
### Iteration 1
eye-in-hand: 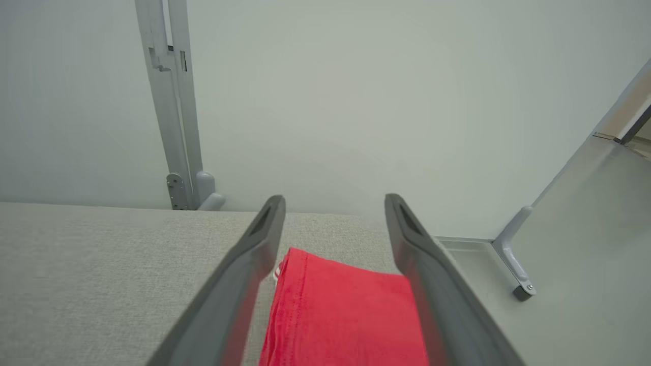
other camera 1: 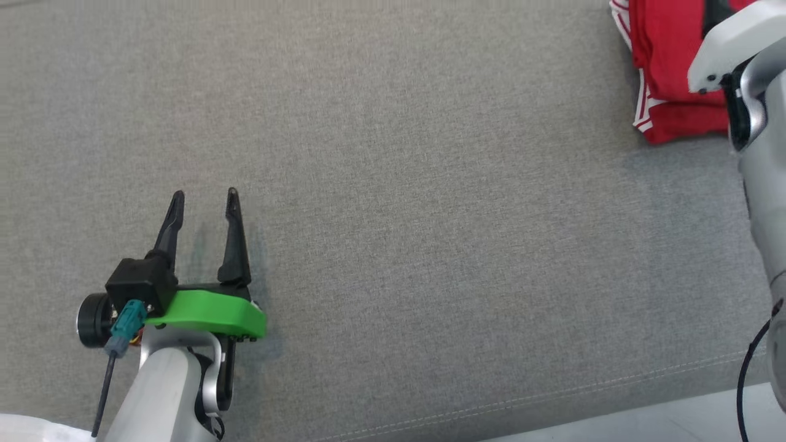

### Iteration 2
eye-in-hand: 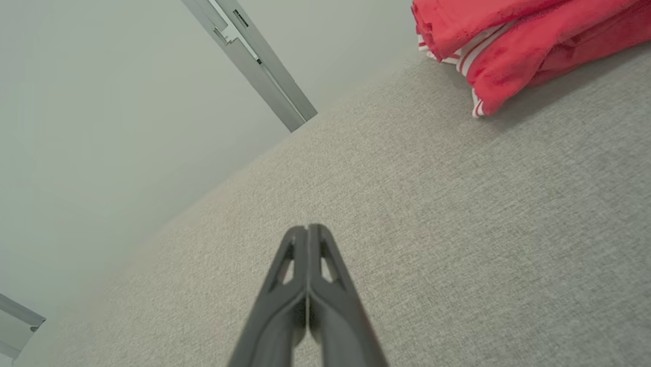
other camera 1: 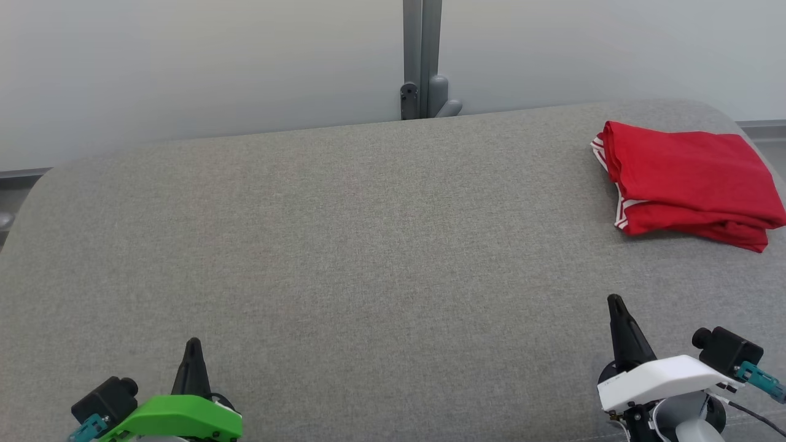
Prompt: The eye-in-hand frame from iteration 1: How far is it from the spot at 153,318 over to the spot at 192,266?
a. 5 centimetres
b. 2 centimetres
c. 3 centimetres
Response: a. 5 centimetres

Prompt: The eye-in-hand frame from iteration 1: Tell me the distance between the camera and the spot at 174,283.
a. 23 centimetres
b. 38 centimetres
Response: a. 23 centimetres

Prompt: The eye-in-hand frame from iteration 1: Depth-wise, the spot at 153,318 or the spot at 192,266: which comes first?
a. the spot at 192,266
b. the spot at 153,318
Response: b. the spot at 153,318

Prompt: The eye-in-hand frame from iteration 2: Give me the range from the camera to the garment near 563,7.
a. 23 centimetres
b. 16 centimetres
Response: a. 23 centimetres

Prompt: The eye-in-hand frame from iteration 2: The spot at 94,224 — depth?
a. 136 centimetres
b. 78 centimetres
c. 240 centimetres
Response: b. 78 centimetres

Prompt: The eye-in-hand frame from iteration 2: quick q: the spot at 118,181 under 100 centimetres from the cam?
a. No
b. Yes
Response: b. Yes

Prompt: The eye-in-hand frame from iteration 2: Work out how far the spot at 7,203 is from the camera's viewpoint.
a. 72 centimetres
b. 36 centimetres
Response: a. 72 centimetres

